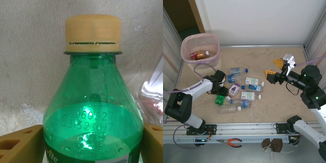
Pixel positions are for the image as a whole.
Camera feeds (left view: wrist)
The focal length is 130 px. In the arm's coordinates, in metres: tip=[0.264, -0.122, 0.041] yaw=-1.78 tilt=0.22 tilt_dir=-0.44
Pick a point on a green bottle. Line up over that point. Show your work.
Green bottle: pixel (92, 112)
Going straight down, the gripper lands at: (89, 113)
Error right in the image ≈ 0.000 m
Error up in the image ≈ 0.029 m
Image right, in the arm's axes = (cos(yaw), sin(yaw)) = (cos(-1.78), sin(-1.78)) = (-0.208, -0.978)
Image up, in the arm's axes = (-sin(yaw), cos(yaw)) = (0.978, -0.208)
Move = error right × image right + error up × image up = 0.000 × (-0.208, -0.978) + 0.029 × (0.978, -0.208) = (0.028, -0.006) m
Goal = tip + move = (0.264, -0.122) + (0.028, -0.006) = (0.292, -0.128) m
Distance to move = √(0.028² + (-0.006)²) = 0.029 m
Lined up already (within 0.02 m)? 0.029 ≥ 0.02, so no
